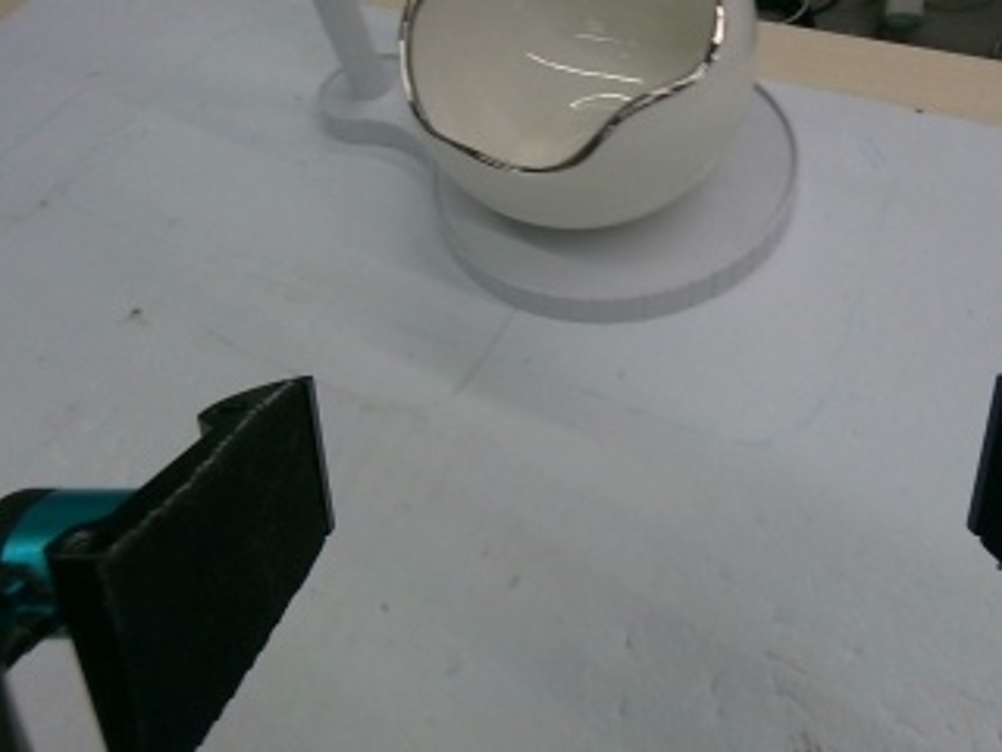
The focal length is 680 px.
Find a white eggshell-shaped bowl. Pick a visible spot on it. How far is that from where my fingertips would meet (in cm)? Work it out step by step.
Where the fingertips would meet: pixel (629, 414), depth ≈ 11.2 cm
White eggshell-shaped bowl: pixel (571, 108), depth ≈ 31.8 cm
Forward = object depth − fingertip depth = 31.8 − 11.2 = 20.6 cm
Right of the fingertips ≈ -1.1 cm
Down from the fingertips ≈ -13.2 cm
Total distance = √(forward² + right² + down²) = √(20.6² + (-1.1)² + (-13.2)²) = 24.5 cm
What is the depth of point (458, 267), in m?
0.305
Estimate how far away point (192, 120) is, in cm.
38.5
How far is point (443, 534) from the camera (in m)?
0.242
